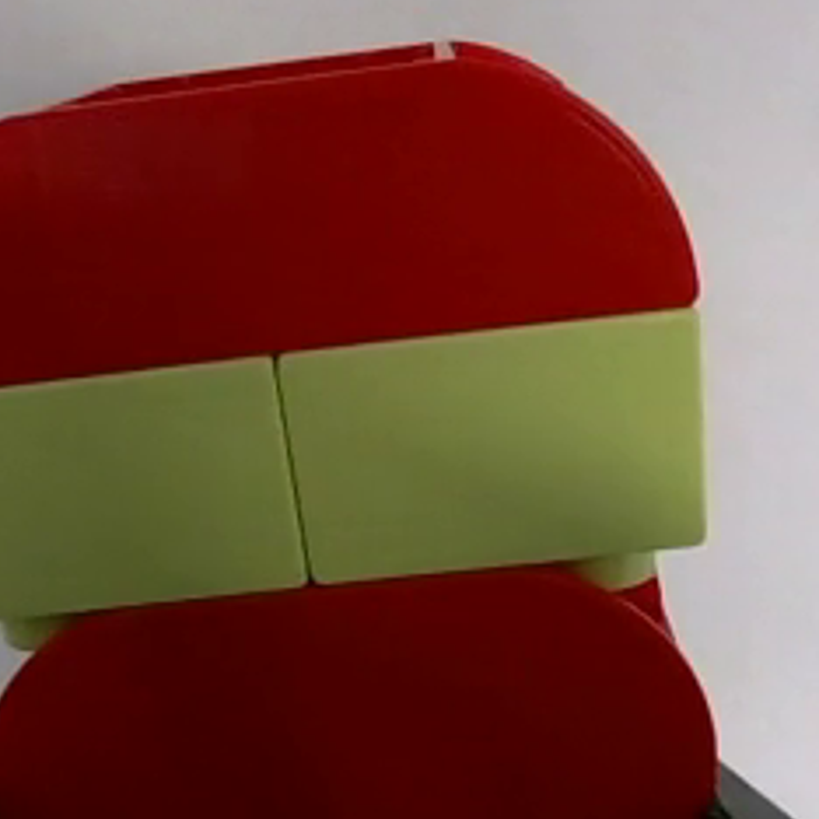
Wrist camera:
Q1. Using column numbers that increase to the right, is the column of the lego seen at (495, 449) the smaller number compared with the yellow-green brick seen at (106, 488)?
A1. No

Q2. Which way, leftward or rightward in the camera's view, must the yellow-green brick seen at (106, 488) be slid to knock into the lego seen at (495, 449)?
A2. Rightward

